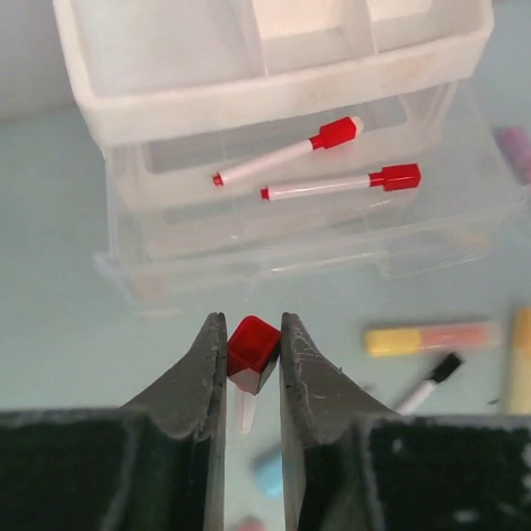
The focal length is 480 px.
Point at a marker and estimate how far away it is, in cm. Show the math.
Pixel: (341, 129)
Opposite edges: (213, 178), (361, 124)
Size in pixels = √((361 - 213)² + (178 - 124)²) = 158 px
Real size ≈ 11.0 cm
Depth = focal length · real size / size in pixels = 480 · 11.0 / 158 = 33.4 cm
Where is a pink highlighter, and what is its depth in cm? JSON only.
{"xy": [513, 137], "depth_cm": 50.8}
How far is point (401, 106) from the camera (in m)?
0.345
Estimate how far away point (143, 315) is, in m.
0.429
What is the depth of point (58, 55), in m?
0.491
